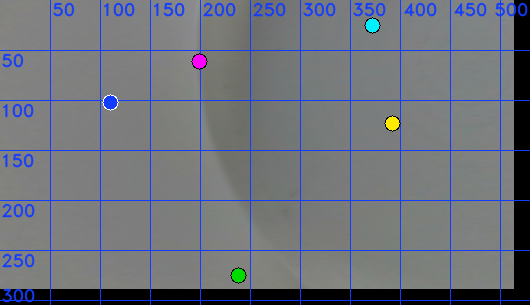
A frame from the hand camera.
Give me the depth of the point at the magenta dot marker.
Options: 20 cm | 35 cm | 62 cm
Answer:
20 cm
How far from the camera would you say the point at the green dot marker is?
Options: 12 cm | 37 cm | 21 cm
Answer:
21 cm
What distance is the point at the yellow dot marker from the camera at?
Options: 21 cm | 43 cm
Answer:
21 cm
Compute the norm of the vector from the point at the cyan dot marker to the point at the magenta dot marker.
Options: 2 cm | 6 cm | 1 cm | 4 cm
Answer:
6 cm
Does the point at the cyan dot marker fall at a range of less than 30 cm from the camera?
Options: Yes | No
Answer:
Yes
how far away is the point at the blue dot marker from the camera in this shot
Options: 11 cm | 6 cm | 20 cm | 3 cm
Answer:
20 cm
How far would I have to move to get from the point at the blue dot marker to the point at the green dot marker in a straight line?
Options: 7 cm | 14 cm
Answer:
7 cm
